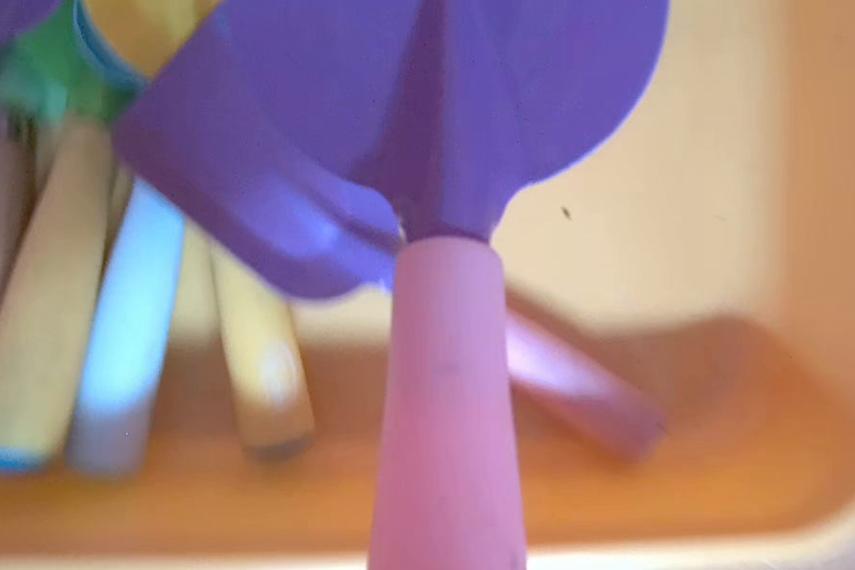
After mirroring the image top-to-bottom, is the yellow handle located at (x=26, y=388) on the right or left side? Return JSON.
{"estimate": "left"}
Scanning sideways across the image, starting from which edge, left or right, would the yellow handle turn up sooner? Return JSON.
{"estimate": "left"}
